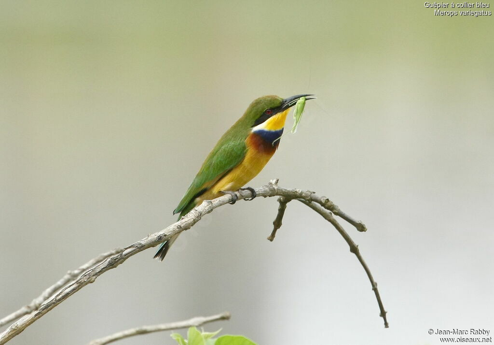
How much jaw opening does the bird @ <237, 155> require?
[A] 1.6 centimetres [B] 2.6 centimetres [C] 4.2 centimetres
[C]

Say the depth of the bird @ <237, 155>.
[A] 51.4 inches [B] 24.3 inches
[B]

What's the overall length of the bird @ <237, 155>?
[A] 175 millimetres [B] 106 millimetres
[A]

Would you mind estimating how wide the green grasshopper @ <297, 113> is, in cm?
0.6 centimetres

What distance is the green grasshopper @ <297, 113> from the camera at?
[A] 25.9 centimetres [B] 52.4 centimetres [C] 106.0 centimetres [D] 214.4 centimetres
[B]

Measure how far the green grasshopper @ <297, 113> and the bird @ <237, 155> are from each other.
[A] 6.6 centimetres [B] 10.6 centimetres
[B]

